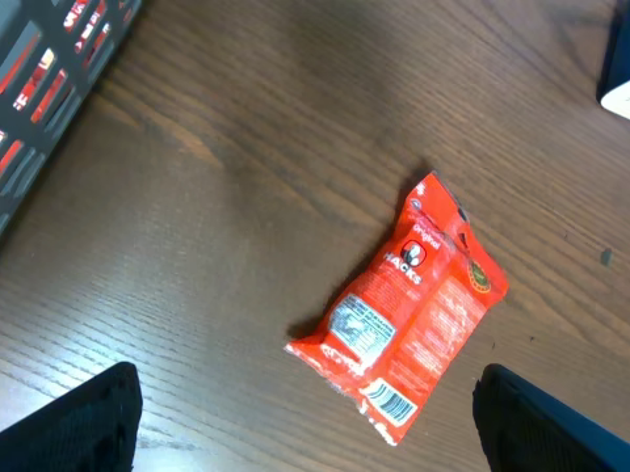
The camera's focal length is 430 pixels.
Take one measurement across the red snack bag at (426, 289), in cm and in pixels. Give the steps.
Physical span ≈ 15.7 cm
Edges: (344, 393), (472, 233)
Span in the image = sqrt((472 - 344)^2 + (393 - 233)^2) = 205 px
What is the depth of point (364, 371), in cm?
28.7
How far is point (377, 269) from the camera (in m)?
0.296
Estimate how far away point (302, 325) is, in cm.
31.1
